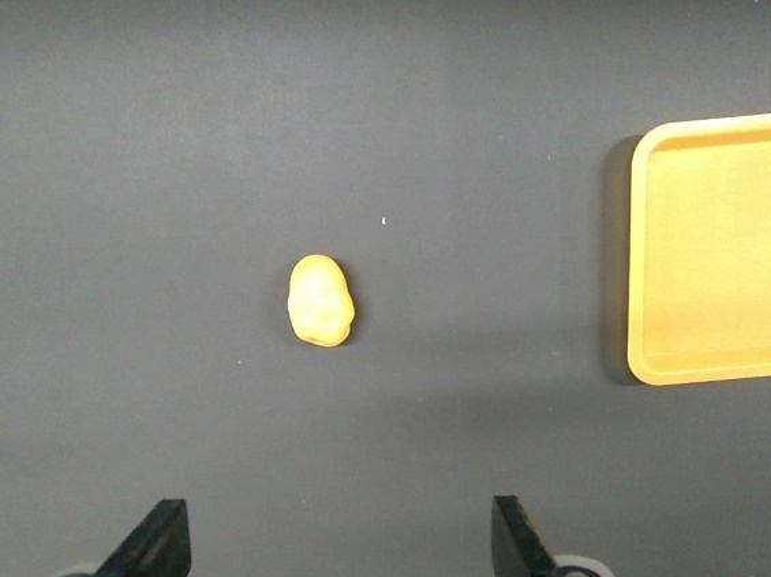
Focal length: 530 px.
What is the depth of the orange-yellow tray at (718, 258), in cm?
53.4
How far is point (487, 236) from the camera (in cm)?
54.9
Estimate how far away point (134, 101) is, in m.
0.518
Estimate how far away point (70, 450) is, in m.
0.604
